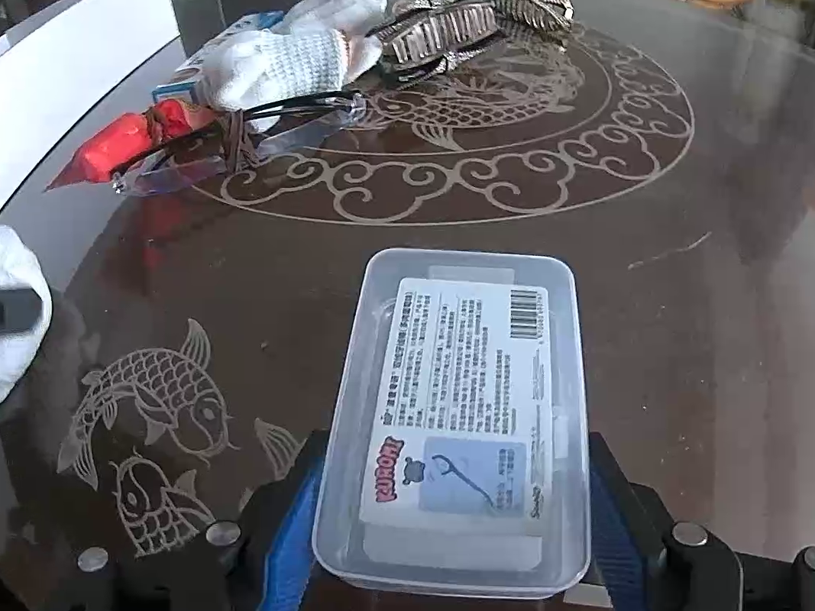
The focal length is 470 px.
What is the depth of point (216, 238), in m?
0.185
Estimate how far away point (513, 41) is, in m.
0.308
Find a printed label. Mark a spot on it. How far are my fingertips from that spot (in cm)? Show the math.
Where the fingertips would meet: pixel (456, 451), depth: about 12.9 cm
Printed label: pixel (460, 416), depth: about 10.0 cm
Ahead = object depth - fingertip depth = 10.0 - 12.9 = -2.9 cm
Right of the fingertips: about 0.1 cm
Down from the fingertips: about -1.6 cm
Distance = sqrt(ahead^2 + right^2 + down^2) = sqrt((-2.9)^2 + 0.1^2 + (-1.6)^2) = 3.3 cm
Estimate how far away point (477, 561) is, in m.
0.085
